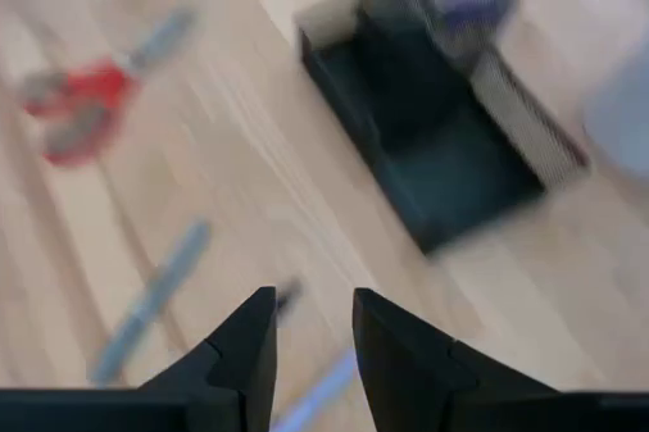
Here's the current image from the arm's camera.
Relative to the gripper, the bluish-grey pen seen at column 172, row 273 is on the left.
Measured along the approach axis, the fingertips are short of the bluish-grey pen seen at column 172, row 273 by seven inches.
